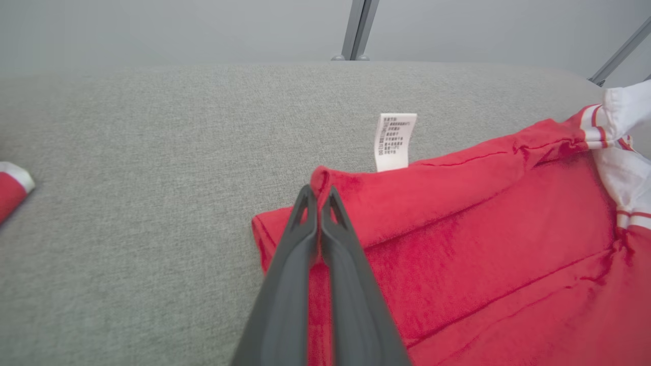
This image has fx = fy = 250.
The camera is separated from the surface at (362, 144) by 21.1 cm.
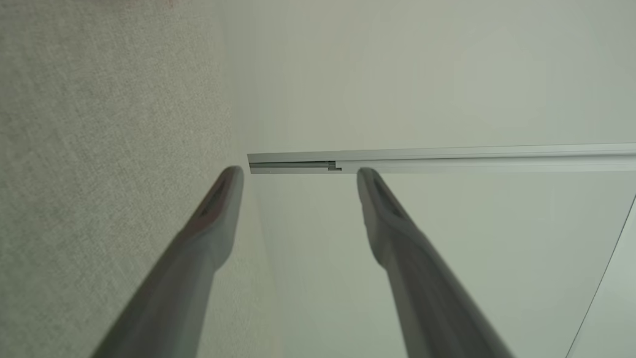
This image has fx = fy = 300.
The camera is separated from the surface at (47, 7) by 12.7 cm.
